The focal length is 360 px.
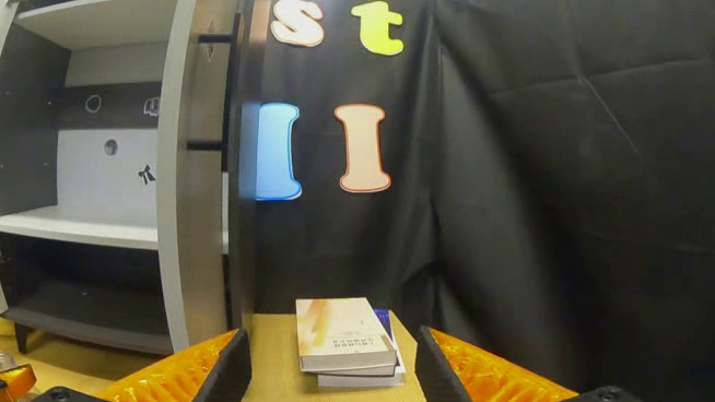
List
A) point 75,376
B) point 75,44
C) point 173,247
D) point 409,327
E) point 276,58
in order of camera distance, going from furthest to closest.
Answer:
1. point 409,327
2. point 276,58
3. point 75,44
4. point 75,376
5. point 173,247

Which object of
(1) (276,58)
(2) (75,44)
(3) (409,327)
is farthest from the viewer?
(3) (409,327)

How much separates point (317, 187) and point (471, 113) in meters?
0.536

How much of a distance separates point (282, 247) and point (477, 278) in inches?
22.38

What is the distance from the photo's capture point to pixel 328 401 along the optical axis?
0.565 meters

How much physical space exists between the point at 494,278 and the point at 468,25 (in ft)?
2.969

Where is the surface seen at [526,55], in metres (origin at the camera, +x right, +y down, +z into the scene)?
(0.452, -0.426, 0.766)

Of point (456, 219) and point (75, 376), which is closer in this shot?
point (75, 376)

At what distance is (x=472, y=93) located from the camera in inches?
39.36

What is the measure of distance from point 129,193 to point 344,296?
0.724 m

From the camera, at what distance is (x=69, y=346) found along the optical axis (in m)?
0.524

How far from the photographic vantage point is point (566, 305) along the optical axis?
2.207 feet

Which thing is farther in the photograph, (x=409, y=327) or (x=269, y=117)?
(x=409, y=327)

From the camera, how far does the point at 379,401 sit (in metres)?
0.576

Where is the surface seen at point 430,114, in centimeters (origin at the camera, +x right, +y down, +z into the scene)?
(25.7, -34.0, 116.2)

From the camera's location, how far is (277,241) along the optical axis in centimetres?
96.1

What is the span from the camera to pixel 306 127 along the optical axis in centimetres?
100.2

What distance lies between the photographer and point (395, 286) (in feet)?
3.760

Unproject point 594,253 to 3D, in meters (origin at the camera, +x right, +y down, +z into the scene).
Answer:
(0.513, 0.134, 0.621)

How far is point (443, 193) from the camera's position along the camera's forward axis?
1.091m

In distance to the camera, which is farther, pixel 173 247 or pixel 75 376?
pixel 75 376

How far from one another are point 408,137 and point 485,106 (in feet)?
1.005

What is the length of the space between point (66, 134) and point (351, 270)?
942mm
